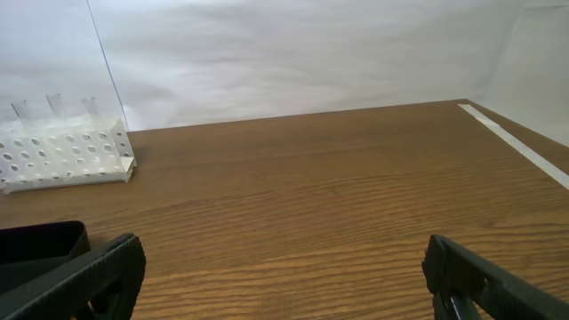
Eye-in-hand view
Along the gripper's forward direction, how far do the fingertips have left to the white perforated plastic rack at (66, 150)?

around 26.4 centimetres

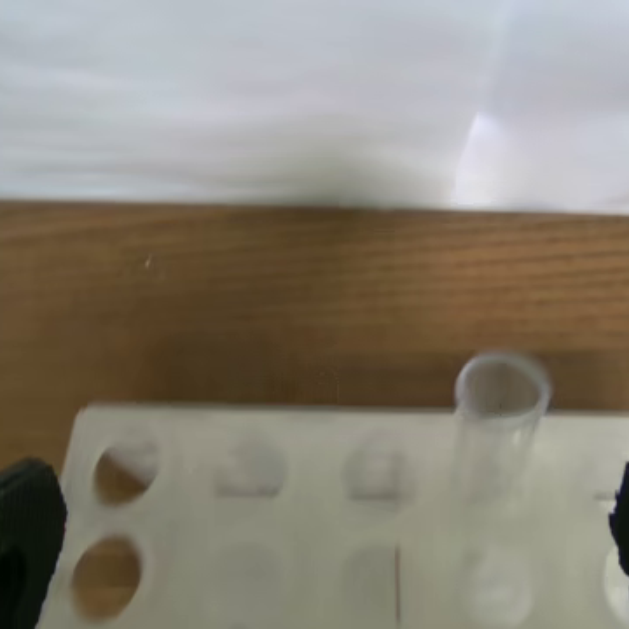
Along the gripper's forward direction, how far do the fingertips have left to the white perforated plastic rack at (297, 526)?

around 1.9 centimetres

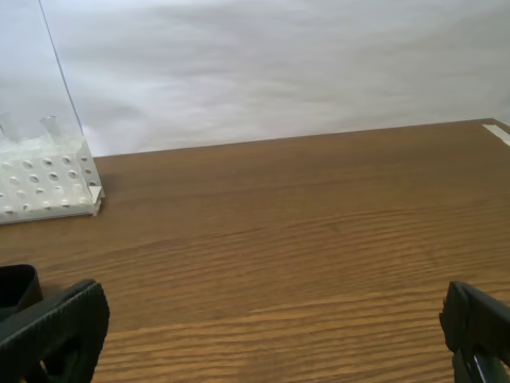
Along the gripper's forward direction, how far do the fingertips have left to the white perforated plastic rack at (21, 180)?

around 26.6 centimetres

